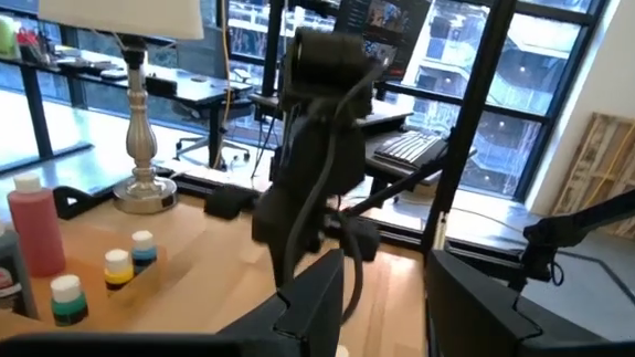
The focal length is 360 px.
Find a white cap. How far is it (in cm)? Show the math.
Position in the image: (66, 283)
Endpoints: (63, 275), (69, 302)
Apparent size = sqrt((69 - 63)^2 + (302 - 275)^2) = 28 px
Physical size ≈ 3.3 cm
Depth = focal length * physical size / apparent size = 360 * 3.3 / 28 = 42.4 cm
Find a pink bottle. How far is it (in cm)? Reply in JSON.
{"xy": [32, 208], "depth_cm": 50.8}
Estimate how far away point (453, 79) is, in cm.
341.6
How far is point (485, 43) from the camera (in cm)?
64.5
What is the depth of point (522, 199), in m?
3.68
